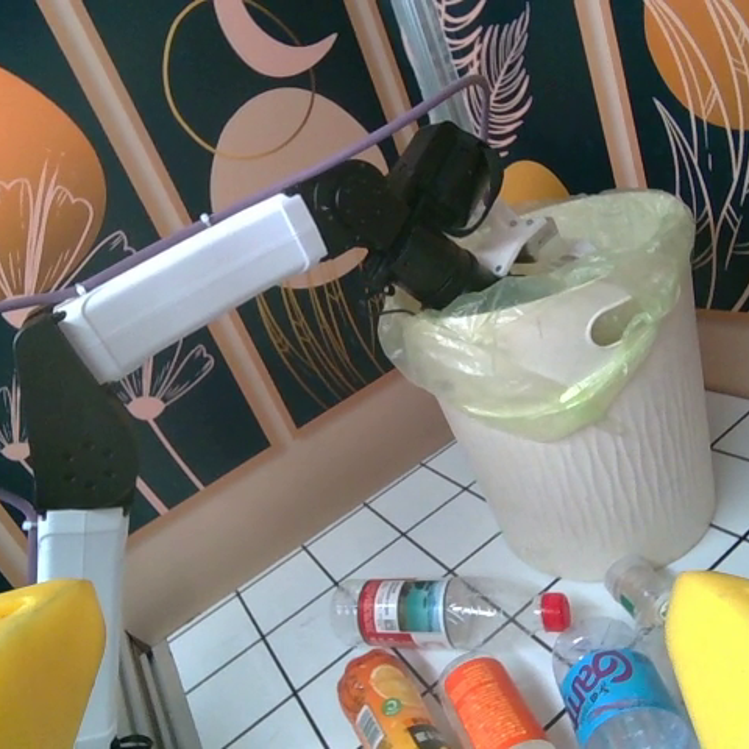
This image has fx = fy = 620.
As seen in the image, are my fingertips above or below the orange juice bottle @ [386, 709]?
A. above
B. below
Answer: A.
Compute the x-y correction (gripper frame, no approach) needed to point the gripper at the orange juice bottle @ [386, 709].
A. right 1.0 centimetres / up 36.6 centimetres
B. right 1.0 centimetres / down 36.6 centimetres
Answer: B.
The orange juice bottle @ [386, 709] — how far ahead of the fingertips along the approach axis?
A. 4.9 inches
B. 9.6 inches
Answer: B.
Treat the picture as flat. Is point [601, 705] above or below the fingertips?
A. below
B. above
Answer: A.
